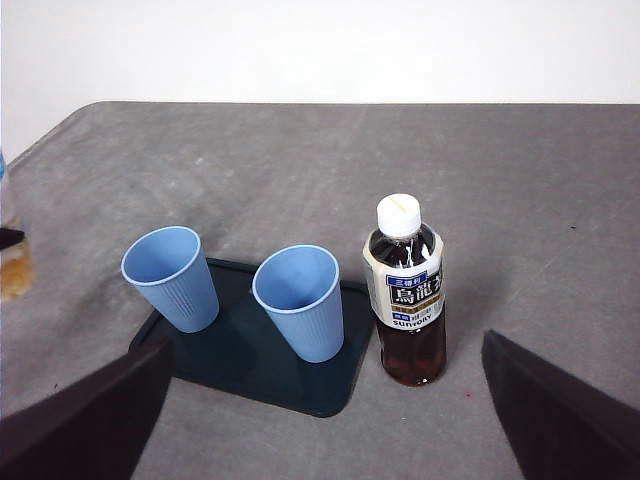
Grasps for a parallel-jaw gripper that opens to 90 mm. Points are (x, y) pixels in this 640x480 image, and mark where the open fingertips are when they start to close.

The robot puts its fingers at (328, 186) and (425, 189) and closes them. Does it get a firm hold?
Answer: No

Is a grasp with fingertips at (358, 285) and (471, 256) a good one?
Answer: No

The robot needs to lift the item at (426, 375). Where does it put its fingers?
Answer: [[349, 248], [456, 224]]

